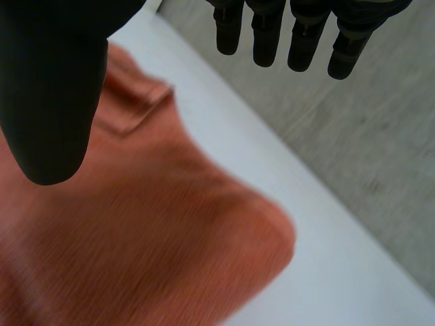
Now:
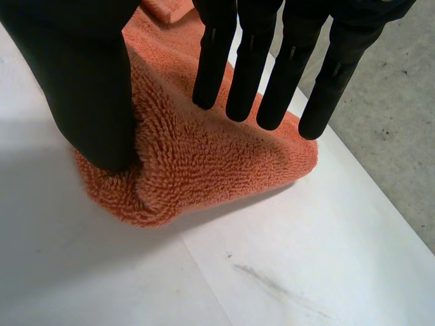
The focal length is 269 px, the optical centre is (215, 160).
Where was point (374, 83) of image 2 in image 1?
[356, 137]
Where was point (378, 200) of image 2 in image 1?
[376, 260]
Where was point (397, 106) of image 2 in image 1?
[382, 160]
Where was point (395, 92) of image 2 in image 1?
[378, 146]
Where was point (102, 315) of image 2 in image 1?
out of view
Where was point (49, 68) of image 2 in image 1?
on the gripper
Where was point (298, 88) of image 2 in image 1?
[284, 145]
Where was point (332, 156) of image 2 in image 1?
[321, 221]
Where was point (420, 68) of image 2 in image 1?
[398, 122]
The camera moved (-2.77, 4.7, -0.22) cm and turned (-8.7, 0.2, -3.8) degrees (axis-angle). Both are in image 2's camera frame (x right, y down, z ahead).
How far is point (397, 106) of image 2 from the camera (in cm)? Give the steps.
Same point in image 1: (382, 160)
Lens distortion: small
Without the rotation = (382, 160) rotated by (8.7, -0.2, 3.8) degrees = (383, 130)
Disparity in y = 130 - 106 = 24 px
Pixels from centre = 130 - 160 = -30 px
Depth = (focal length * move down - pixels from centre * move ahead) / disparity = (269 * 4.7 - (-30) * (-0.22)) / 24 = (1264.3 - 6.6) / 24 = 1257.7 / 24 = 52.4 cm
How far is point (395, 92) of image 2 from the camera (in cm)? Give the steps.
Same point in image 1: (378, 146)
Lens distortion: small
Without the rotation = (378, 146) rotated by (8.7, -0.2, 3.8) degrees = (381, 116)
Disparity in y = 116 - 92 = 24 px
Pixels from centre = 116 - 160 = -44 px
Depth = (focal length * move down - pixels from centre * move ahead) / disparity = (269 * 4.7 - (-44) * (-0.22)) / 24 = (1264.3 - 9.68) / 24 = 1254.62 / 24 = 52.3 cm
